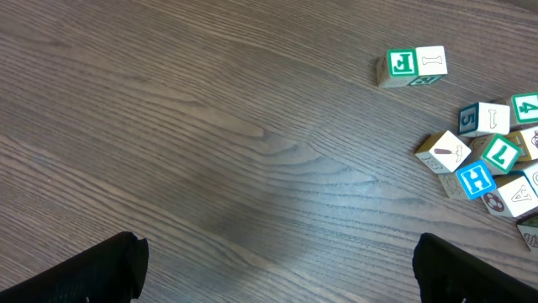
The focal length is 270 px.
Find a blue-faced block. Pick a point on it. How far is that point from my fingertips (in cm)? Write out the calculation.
Where the fingertips would meet: at (267, 248), depth ≈ 9.5 cm
Blue-faced block: at (475, 177), depth ≈ 26.1 cm
Forward = object depth - fingertip depth = 26.1 - 9.5 = 16.6 cm
Right of the fingertips ≈ 19.9 cm
Down from the fingertips ≈ -1.0 cm
Total distance = √(forward² + right² + down²) = √(16.6² + 19.9² + (-1.0)²) = 25.9 cm
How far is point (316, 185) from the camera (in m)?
0.293
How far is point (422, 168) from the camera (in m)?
0.294
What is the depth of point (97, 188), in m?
0.296
